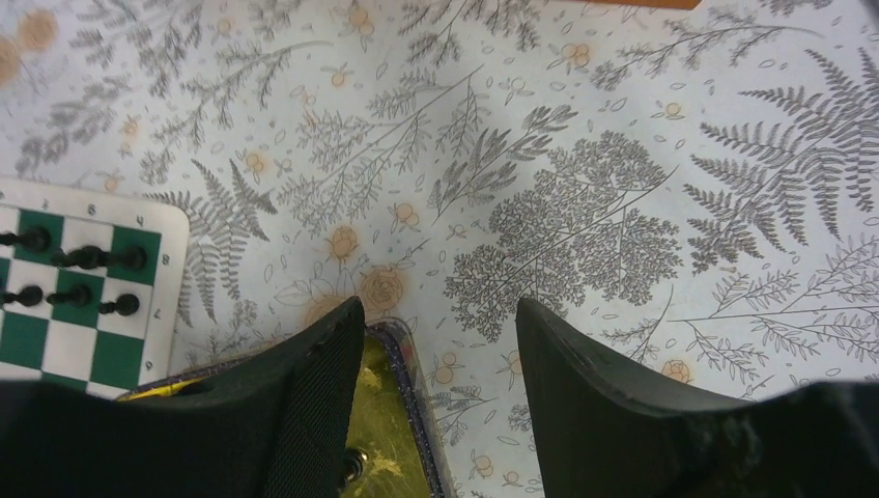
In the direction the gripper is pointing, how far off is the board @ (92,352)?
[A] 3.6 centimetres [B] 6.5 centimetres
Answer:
[B]
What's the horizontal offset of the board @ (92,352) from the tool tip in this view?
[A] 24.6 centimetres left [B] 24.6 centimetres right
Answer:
[A]
